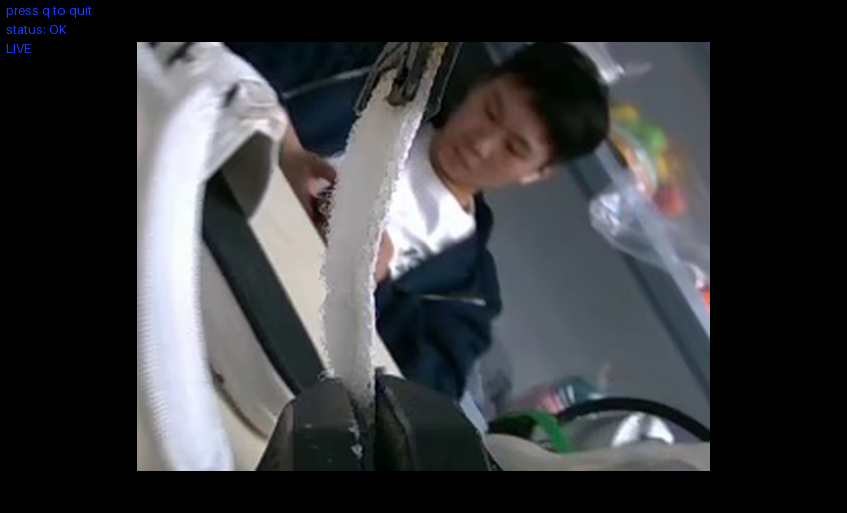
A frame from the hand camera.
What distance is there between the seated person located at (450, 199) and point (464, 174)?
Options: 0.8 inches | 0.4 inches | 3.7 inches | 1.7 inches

1.7 inches

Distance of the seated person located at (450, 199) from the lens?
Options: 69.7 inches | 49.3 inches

49.3 inches

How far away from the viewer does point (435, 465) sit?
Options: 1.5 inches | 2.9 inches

2.9 inches

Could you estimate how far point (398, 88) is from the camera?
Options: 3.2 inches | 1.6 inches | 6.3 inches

3.2 inches

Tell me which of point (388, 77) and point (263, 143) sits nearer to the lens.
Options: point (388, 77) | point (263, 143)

point (388, 77)

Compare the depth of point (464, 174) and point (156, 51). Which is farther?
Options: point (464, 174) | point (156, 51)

point (464, 174)

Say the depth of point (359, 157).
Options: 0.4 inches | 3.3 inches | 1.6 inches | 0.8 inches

3.3 inches

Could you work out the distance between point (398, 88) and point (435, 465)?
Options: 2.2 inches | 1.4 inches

1.4 inches

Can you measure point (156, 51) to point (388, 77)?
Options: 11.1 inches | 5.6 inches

11.1 inches

